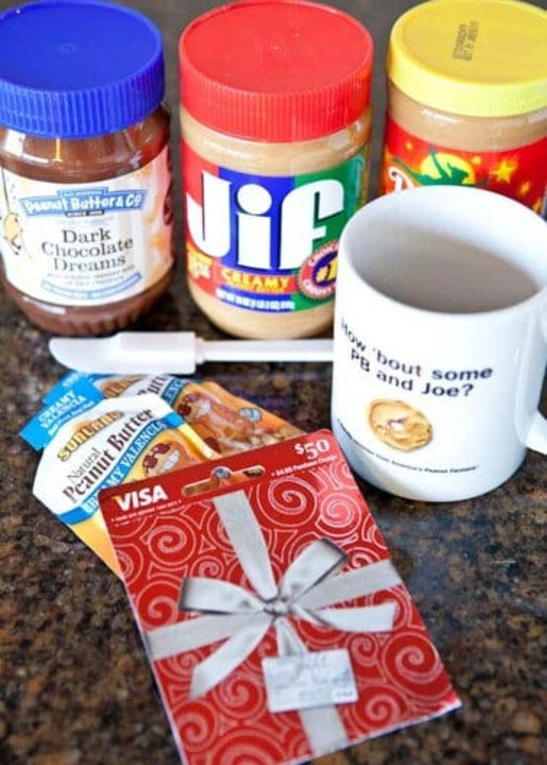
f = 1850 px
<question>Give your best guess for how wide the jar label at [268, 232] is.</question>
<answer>3.5 inches</answer>
